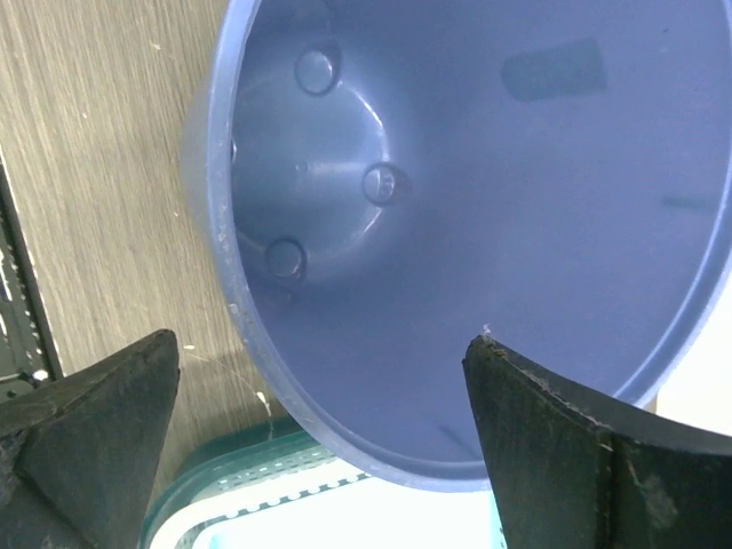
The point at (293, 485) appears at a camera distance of 31.7 cm.
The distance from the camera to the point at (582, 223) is 29.4 cm.
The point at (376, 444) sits 18.1 cm from the camera.
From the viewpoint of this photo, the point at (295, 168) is 41.4 cm away.
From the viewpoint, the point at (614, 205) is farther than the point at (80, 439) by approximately 19.5 cm.
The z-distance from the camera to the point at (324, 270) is 44.3 cm.
